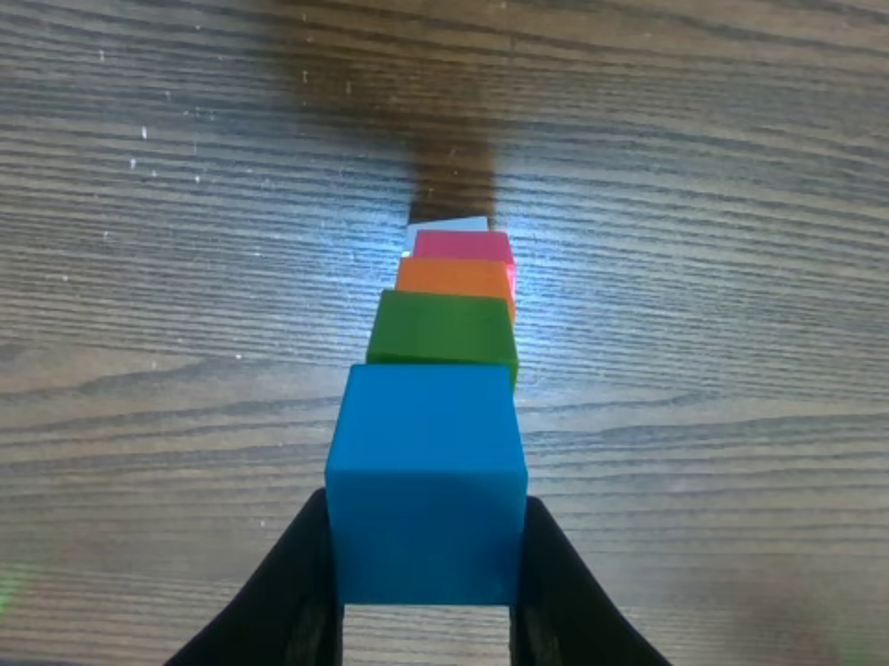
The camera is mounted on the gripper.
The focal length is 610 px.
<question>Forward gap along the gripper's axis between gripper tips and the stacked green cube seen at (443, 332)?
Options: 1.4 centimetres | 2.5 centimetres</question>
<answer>2.5 centimetres</answer>
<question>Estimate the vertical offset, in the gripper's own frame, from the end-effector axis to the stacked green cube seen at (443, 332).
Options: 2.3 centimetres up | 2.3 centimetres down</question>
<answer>2.3 centimetres up</answer>
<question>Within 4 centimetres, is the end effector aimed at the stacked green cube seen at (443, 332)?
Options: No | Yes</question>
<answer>Yes</answer>
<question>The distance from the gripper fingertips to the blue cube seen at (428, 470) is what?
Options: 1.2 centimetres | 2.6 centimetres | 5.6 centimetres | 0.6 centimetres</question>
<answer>2.6 centimetres</answer>
